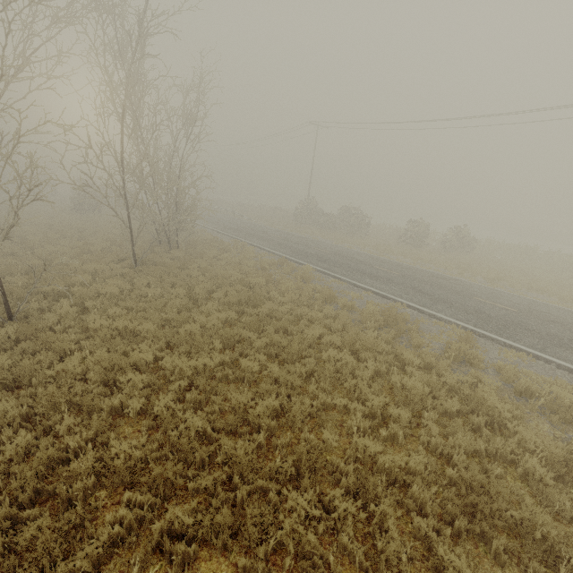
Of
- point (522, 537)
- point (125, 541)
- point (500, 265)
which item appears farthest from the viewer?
point (500, 265)

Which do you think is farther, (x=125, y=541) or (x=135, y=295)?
(x=135, y=295)

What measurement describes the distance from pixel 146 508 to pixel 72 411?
3040 mm

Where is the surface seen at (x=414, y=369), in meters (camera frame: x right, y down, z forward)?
(3.44, 2.22, 7.67)

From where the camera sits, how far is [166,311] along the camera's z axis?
392 inches

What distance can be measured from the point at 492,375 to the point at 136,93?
2060cm

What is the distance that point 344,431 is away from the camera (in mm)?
6035

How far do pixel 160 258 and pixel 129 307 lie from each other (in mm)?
6245

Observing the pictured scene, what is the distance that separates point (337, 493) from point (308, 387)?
97.3 inches

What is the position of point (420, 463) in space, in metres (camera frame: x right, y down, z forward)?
(2.30, 3.04, 4.93)

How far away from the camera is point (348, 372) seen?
7461 mm

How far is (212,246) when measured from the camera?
19531mm

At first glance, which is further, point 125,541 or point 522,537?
point 522,537

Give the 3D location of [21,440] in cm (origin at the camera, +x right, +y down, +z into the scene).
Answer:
(-430, 249, 464)

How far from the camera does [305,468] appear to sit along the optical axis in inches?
181

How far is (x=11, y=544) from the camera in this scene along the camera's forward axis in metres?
3.47

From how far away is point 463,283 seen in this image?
1645cm

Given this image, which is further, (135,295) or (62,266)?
(62,266)

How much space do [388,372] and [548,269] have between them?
73.7 ft

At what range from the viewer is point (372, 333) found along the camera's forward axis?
30.6 ft

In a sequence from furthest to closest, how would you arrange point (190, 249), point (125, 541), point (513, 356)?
1. point (190, 249)
2. point (513, 356)
3. point (125, 541)

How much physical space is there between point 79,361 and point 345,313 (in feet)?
26.0
